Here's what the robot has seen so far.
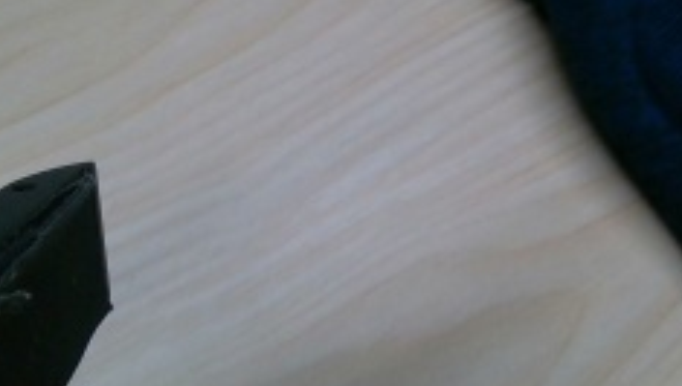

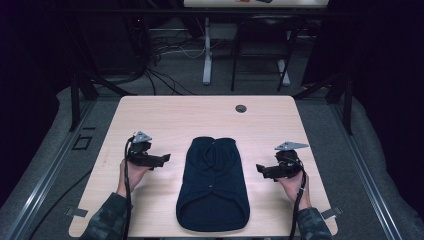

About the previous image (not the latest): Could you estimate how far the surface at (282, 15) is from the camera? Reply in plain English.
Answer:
Estimated at 0.191 metres.
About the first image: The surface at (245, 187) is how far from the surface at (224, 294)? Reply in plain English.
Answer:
approx 0.029 metres
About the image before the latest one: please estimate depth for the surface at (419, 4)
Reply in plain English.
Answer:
The depth is 0.199 metres.
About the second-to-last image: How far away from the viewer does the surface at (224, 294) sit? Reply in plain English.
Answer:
Close to 0.151 metres.
